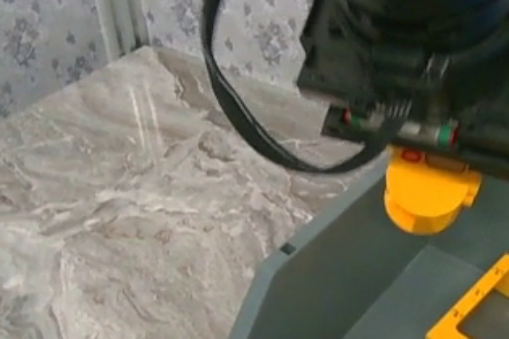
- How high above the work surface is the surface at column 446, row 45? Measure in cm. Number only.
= 25.5
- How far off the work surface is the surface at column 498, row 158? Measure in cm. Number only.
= 20.5
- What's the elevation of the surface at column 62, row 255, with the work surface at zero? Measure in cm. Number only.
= 0.0
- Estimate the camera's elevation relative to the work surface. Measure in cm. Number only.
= 33.6
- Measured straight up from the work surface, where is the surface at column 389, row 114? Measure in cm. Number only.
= 21.6
